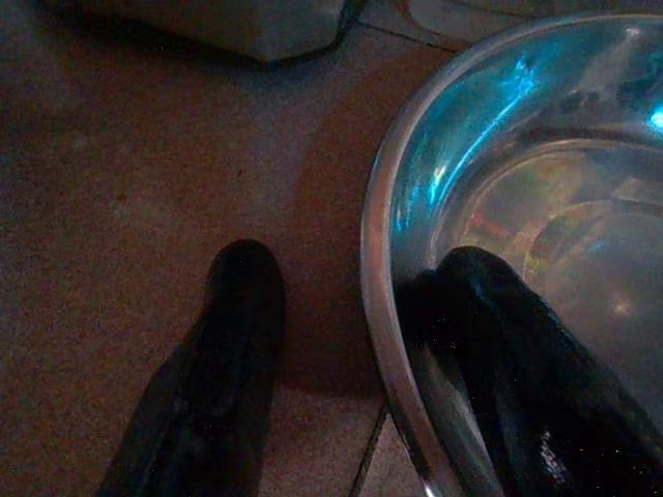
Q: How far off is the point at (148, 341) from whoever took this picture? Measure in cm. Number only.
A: 10.2
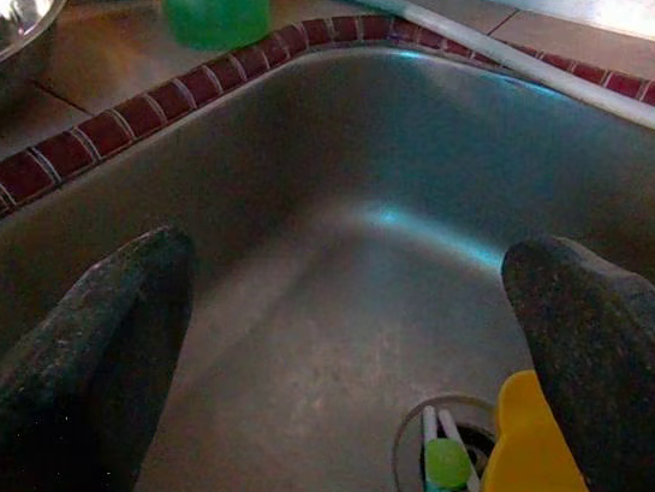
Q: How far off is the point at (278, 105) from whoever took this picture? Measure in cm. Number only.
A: 29.6
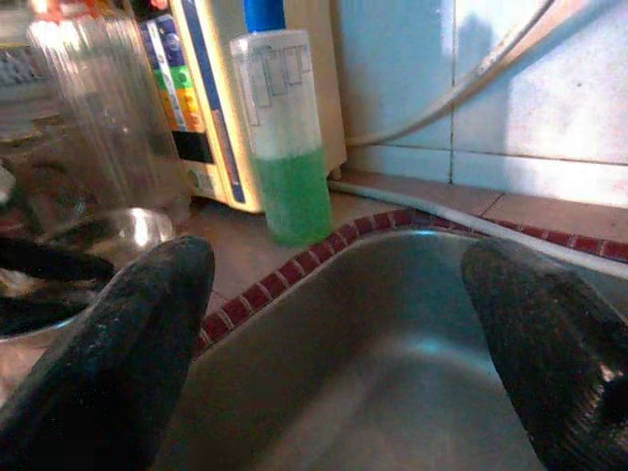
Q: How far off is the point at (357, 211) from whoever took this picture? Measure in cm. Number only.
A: 40.3
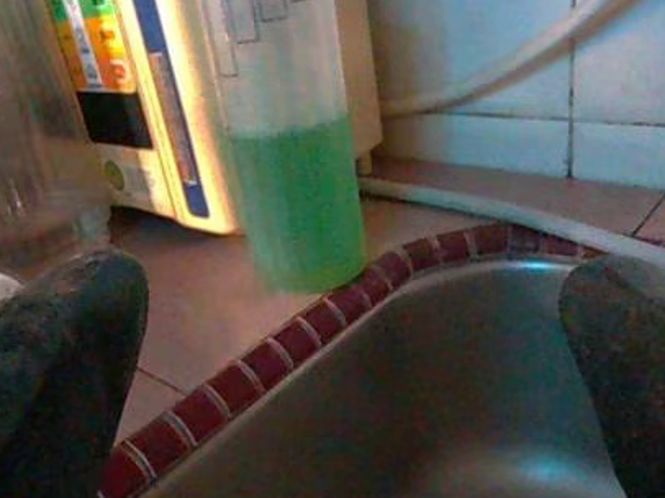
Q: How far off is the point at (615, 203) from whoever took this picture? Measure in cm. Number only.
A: 37.4
